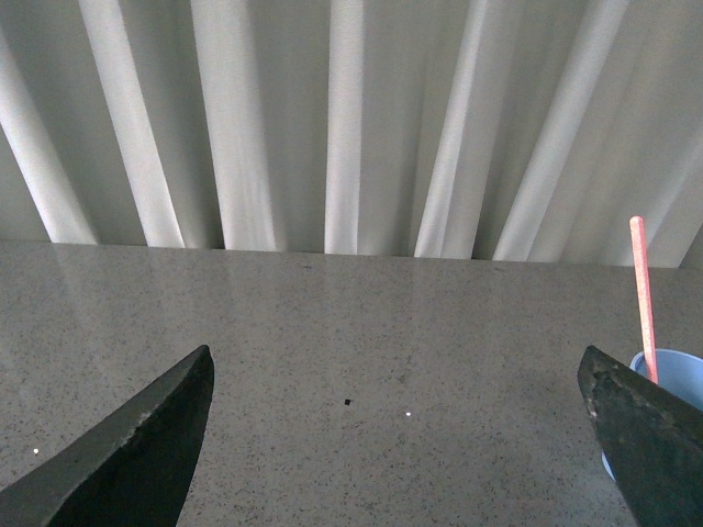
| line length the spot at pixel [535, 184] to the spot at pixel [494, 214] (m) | 0.082 |
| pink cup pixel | Not in frame |
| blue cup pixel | [680, 368] |
